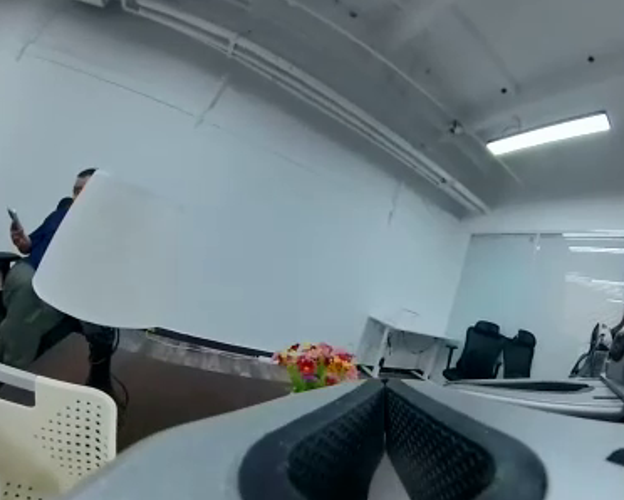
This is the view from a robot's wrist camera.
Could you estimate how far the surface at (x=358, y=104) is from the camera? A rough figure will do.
2.8 metres
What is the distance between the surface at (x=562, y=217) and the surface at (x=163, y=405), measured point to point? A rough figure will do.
3.6 metres
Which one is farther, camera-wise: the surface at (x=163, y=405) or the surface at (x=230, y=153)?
The surface at (x=230, y=153)
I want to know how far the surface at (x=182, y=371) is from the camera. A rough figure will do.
0.6 metres
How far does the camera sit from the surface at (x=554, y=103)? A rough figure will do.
1.7 metres
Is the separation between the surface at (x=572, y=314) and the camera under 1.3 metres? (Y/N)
N
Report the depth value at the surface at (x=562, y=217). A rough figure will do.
2.0 metres
